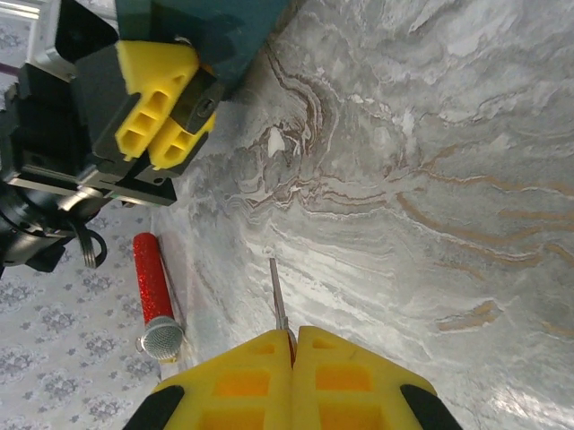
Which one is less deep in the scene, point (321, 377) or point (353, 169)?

Closer: point (321, 377)

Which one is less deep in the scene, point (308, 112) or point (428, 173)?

Closer: point (428, 173)

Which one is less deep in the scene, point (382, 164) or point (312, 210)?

Closer: point (382, 164)

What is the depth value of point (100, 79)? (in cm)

Roughly 17.9 centimeters.

